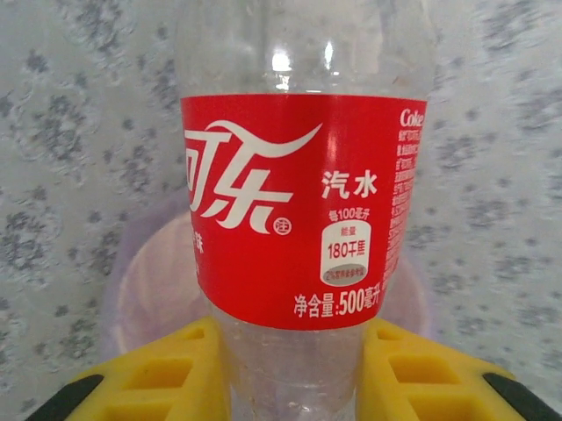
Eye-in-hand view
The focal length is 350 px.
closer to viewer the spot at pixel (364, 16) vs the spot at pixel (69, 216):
the spot at pixel (364, 16)
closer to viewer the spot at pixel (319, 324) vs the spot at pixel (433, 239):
the spot at pixel (319, 324)
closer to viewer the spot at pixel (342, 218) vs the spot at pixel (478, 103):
the spot at pixel (342, 218)
